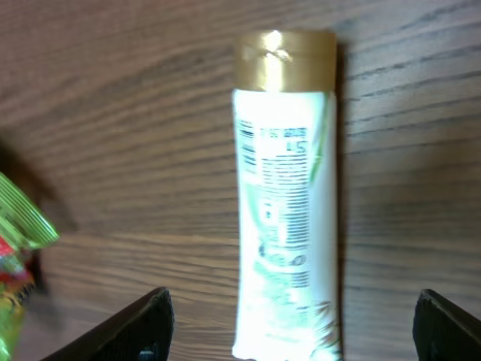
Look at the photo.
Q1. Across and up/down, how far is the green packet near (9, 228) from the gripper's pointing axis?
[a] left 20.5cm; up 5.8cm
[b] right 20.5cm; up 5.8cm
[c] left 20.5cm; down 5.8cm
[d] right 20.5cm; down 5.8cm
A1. [c]

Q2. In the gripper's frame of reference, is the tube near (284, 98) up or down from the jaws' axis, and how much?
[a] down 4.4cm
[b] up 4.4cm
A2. [b]

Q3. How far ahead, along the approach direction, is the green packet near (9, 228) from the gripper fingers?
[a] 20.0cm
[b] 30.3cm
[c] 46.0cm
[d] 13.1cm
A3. [d]

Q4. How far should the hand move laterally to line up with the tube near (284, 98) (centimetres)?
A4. Left 0.3cm

